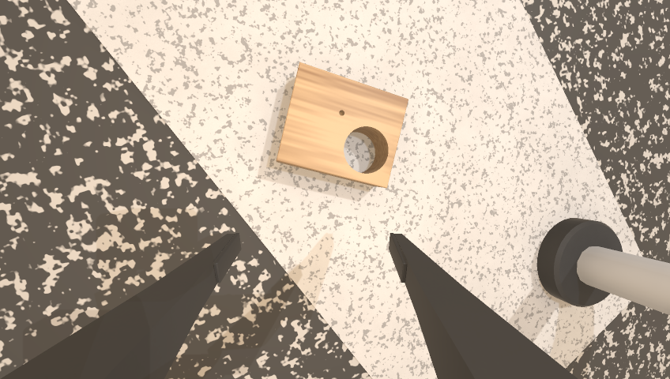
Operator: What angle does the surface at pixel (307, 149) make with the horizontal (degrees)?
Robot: 0
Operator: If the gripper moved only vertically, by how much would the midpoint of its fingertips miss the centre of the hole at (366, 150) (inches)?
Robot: 2.8
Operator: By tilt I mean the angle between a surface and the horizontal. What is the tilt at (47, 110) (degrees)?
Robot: 0
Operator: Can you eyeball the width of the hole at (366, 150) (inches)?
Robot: 1.4
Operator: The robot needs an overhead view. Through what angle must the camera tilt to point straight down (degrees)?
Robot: 13
